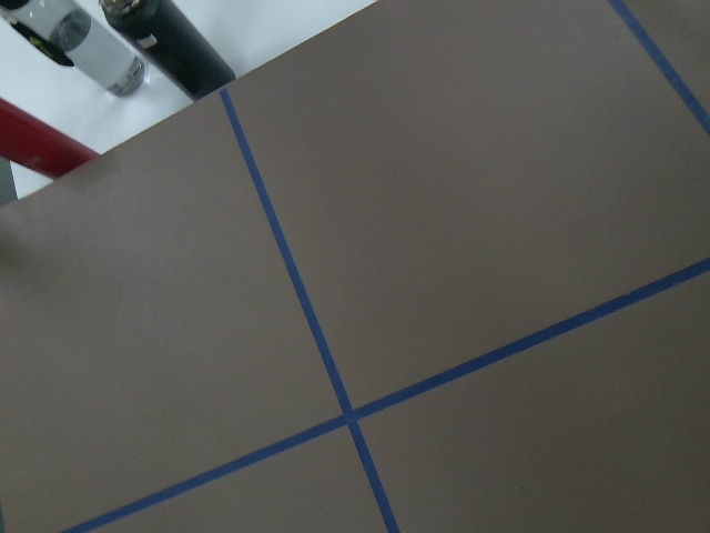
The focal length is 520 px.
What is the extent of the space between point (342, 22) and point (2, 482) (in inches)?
24.78

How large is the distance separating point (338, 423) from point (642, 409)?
259 millimetres

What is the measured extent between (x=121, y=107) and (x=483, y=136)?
541 mm

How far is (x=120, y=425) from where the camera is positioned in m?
0.538

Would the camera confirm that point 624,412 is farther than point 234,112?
No

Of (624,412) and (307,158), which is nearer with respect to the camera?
(624,412)

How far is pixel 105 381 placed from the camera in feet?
1.816

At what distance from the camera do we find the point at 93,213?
606 millimetres

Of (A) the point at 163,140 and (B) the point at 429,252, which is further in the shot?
(A) the point at 163,140

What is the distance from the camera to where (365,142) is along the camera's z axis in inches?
21.07

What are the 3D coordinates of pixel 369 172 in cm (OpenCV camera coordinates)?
(1.5, -9.9, 52.7)

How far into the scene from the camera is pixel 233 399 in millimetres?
512

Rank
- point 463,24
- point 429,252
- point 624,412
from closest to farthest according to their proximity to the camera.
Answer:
point 624,412, point 429,252, point 463,24

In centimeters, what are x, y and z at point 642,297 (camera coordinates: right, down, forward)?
(24.4, 2.3, 43.7)

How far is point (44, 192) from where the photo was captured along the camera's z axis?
0.633 m

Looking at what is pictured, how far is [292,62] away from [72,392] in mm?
437

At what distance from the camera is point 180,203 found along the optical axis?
578mm

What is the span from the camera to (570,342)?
1.457 feet

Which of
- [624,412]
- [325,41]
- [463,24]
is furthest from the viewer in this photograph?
[325,41]

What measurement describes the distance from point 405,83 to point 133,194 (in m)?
0.332

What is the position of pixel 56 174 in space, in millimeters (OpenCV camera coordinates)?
(-380, -120, 654)

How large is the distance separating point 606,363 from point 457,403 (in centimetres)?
12.9

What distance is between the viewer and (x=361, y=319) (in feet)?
1.627
